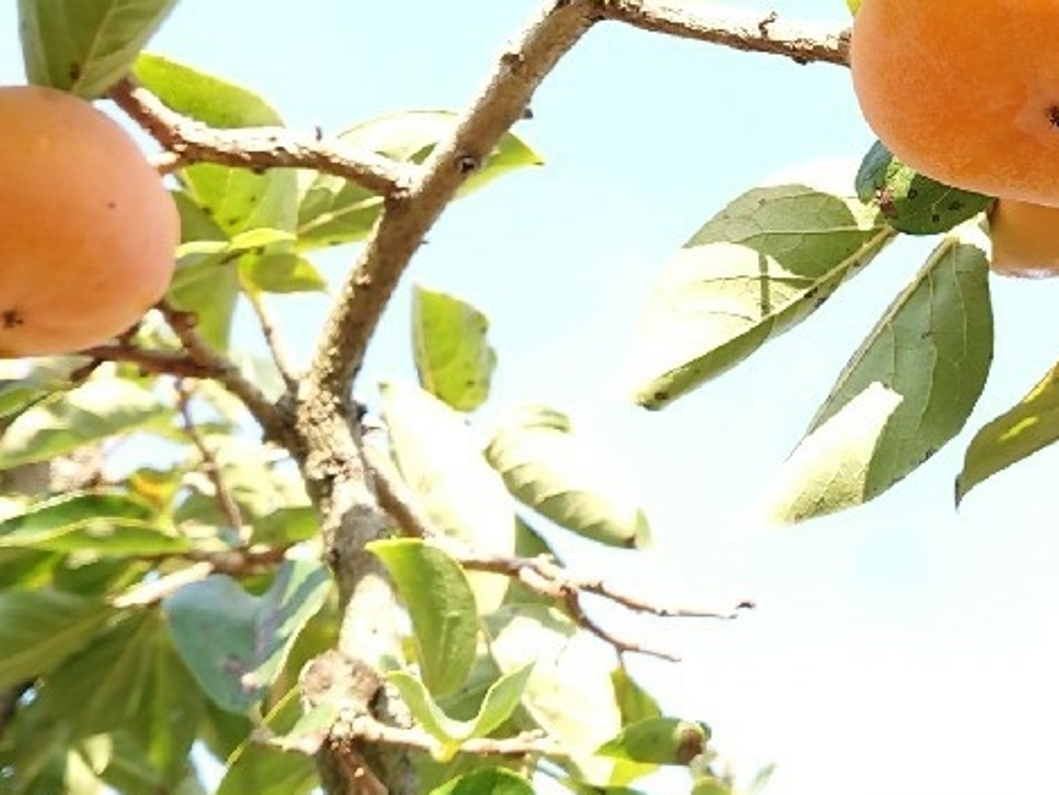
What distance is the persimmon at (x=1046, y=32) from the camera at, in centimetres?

Close to 47.5 centimetres.

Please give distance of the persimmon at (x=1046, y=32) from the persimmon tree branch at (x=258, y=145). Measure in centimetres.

~24.6 centimetres

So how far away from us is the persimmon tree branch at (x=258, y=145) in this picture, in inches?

Roughly 25.8 inches from the viewpoint.

